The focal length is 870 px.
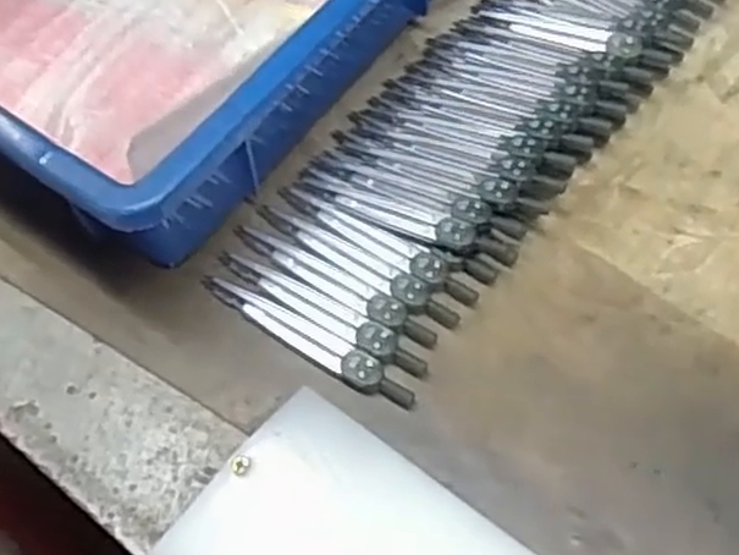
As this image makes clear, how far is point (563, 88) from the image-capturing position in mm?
435

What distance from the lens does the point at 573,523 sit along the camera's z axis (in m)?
0.350

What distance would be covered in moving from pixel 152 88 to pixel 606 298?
24.8 cm

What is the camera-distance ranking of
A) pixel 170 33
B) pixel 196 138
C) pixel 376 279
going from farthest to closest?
pixel 170 33 > pixel 376 279 > pixel 196 138

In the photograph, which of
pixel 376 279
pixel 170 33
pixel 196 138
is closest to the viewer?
pixel 196 138

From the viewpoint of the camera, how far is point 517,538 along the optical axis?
1.139 feet

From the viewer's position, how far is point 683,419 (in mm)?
368

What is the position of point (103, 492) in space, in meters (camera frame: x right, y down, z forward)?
(-0.108, 0.086, 0.361)

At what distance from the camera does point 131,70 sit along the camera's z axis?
44.1 centimetres

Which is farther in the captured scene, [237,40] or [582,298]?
[237,40]

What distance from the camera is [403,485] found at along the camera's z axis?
355 millimetres

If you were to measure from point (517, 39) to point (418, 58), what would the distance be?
0.179 feet

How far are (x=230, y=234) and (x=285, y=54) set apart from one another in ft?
0.306

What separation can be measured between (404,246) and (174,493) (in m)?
0.147

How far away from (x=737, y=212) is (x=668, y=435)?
0.398 feet

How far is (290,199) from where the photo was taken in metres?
0.425

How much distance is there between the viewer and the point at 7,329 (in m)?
0.400

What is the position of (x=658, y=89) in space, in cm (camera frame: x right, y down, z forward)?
(15.4, -10.1, 45.7)

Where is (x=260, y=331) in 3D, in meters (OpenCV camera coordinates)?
(-0.049, 0.023, 0.392)

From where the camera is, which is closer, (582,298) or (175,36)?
(582,298)

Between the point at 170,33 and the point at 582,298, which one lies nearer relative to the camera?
the point at 582,298

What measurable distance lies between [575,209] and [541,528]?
0.154 meters

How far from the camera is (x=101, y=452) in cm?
37.1
